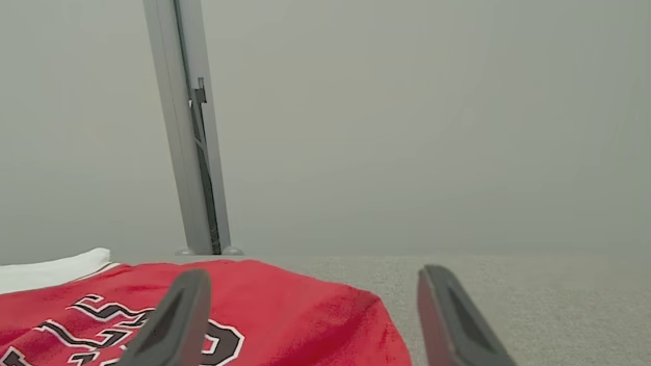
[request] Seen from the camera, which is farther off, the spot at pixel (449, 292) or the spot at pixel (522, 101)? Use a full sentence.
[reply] For the spot at pixel (449, 292) versus the spot at pixel (522, 101), the deeper object is the spot at pixel (522, 101).
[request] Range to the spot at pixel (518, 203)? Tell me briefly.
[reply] The depth of the spot at pixel (518, 203) is 0.735 m.
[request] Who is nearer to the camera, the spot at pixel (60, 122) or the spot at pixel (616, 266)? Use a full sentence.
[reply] Looking at the spot at pixel (60, 122) and the spot at pixel (616, 266), the camera sits closer to the spot at pixel (616, 266).
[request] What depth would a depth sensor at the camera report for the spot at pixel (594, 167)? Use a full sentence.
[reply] From where the picture was taken, the spot at pixel (594, 167) is about 0.705 m away.
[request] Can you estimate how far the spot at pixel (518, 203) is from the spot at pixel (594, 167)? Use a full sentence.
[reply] The distance of the spot at pixel (594, 167) from the spot at pixel (518, 203) is about 0.105 m.
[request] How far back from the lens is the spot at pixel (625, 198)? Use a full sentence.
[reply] Along the camera's viewing axis, the spot at pixel (625, 198) is 0.710 m out.
